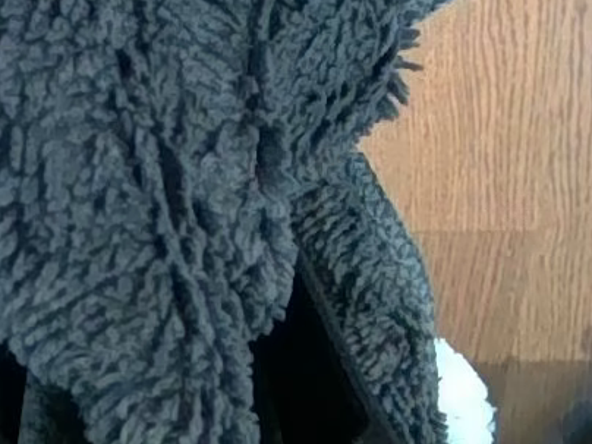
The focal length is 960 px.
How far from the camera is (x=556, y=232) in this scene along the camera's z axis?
0.56 m

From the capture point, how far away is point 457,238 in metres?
0.55

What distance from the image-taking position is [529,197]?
0.55 meters

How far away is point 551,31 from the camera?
1.681 feet

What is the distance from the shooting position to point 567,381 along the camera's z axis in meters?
0.61

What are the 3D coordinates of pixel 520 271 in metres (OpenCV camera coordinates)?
(0.118, 0.027, 0.569)

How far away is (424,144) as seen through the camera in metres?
0.53

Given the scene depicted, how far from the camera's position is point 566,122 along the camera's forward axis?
1.757ft

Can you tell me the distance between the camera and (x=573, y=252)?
0.57 metres

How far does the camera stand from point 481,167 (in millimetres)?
536
